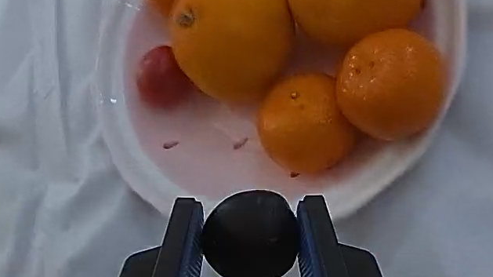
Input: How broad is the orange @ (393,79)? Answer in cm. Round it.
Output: 4
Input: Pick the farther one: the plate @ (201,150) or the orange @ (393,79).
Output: plate
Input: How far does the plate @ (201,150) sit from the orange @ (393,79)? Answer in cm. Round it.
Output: 12
